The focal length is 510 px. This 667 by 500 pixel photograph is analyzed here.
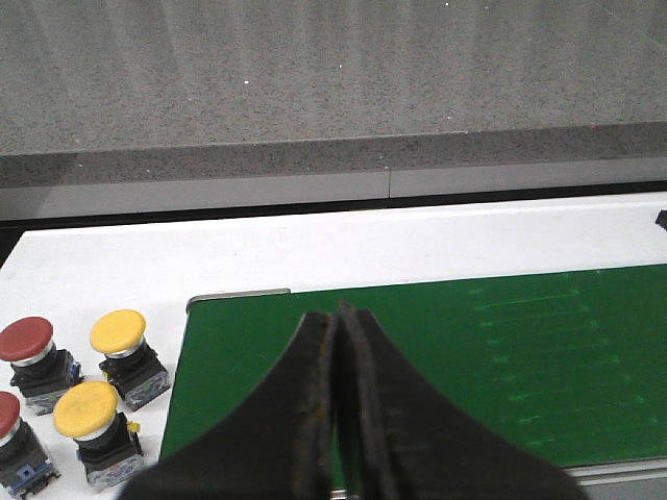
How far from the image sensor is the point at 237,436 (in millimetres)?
66

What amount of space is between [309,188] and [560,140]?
0.271 m

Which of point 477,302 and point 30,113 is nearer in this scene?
point 477,302

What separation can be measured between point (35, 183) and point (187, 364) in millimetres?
327

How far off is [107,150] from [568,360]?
18.07 inches

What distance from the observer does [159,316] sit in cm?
47.4

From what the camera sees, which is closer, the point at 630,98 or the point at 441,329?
the point at 441,329

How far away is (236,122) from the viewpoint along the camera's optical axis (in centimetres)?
56.2

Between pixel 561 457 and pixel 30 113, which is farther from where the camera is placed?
pixel 30 113

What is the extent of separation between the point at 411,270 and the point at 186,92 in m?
0.352

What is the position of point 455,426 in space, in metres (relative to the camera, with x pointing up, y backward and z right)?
(-0.027, -0.069, 0.016)

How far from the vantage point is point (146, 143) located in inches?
20.94

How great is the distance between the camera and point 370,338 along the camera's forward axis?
3.96 inches

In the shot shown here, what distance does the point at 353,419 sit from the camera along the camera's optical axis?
0.088 metres

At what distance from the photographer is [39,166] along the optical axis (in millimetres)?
534

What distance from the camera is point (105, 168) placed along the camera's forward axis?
0.539 metres

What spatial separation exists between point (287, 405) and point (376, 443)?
0.61 inches

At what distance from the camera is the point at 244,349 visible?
14.07 inches

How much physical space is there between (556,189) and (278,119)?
1.070ft

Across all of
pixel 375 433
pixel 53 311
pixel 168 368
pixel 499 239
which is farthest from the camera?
pixel 499 239

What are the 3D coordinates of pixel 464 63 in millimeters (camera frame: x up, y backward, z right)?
(199, -623, 158)

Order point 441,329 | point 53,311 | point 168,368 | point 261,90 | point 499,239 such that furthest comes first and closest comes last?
point 261,90
point 499,239
point 53,311
point 168,368
point 441,329

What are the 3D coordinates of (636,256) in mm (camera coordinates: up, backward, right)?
(-30, -509, 298)
